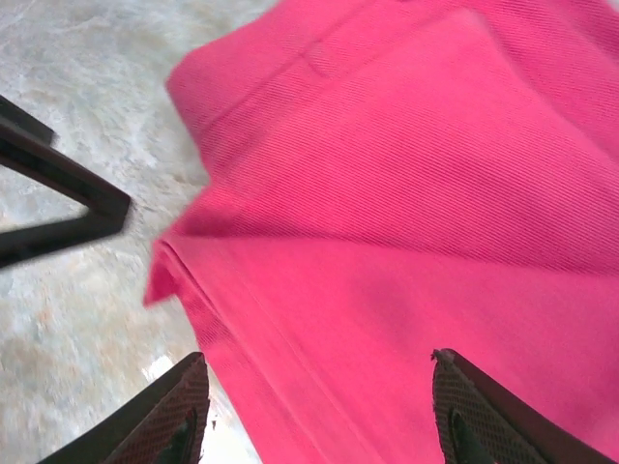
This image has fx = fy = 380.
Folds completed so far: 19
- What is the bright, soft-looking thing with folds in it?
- A piece of pink fabric
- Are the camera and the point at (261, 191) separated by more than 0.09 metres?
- Yep
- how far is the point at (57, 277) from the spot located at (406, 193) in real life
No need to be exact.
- The Euclidean distance from the spot located at (406, 193) to the point at (57, 277) measures 0.20 metres.
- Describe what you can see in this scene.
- A bright pink piece of fabric lies folded on a mottled grey surface. Dark gripper parts show at the left and bottom edges of the view. The fabric fills much of the picture and runs off its right side.
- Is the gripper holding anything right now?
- Nothing that can be clearly seen
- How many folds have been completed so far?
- 19 folds
